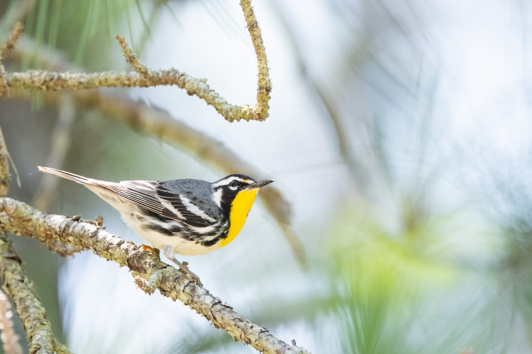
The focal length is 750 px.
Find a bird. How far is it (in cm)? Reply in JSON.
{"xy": [179, 210], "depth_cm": 41.0}
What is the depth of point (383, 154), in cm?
38.3
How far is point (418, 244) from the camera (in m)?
0.338
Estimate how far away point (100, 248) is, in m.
0.354
